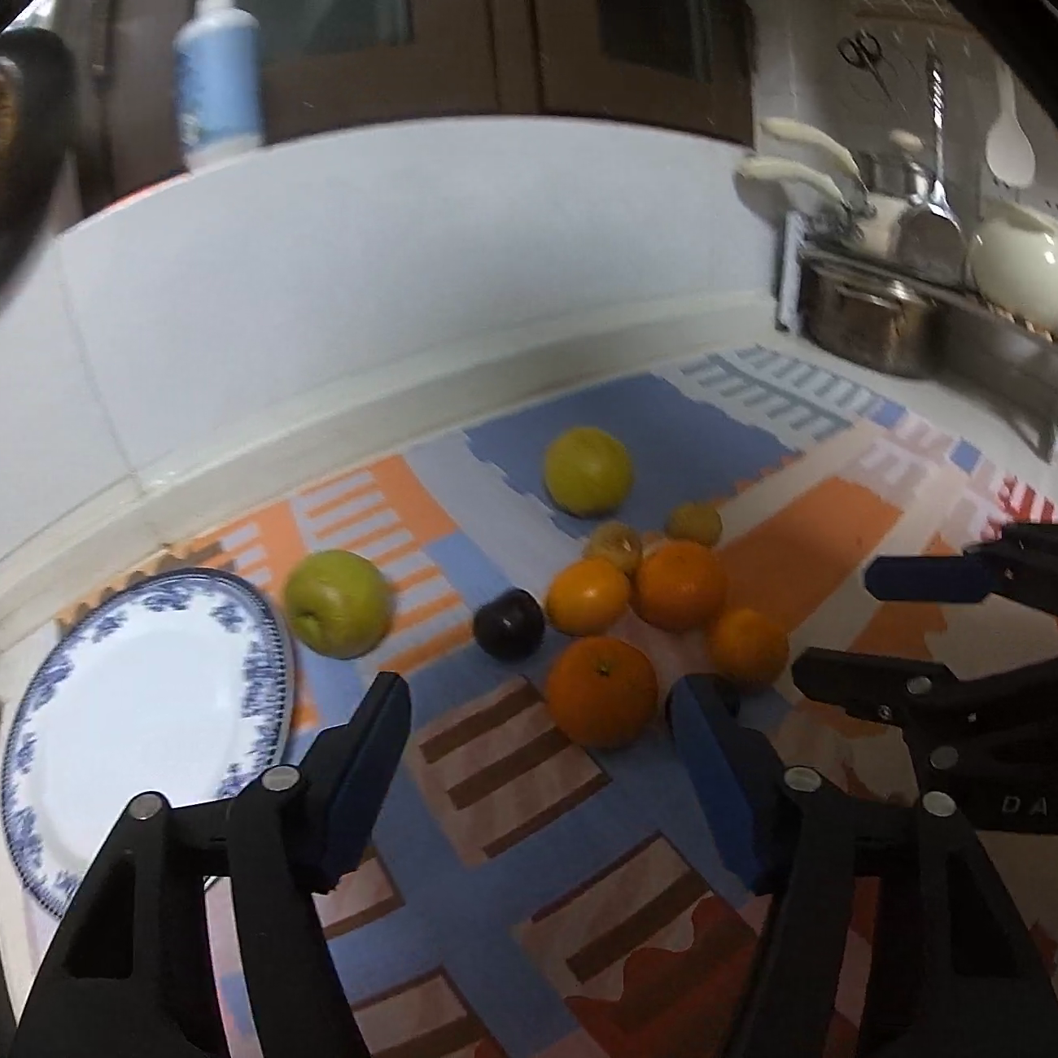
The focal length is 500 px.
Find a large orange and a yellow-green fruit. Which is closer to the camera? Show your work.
Large orange: at (601, 692), depth: about 16.3 cm
Yellow-green fruit: at (589, 470), depth: about 25.8 cm
Comparison: 16.3 < 25.8
Closer: large orange
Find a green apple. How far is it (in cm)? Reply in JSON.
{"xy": [339, 603], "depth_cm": 19.5}
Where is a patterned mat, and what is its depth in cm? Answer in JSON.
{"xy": [514, 896], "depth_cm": 13.6}
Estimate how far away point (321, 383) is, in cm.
32.6
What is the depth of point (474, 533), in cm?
28.0
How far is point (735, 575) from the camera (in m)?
0.24
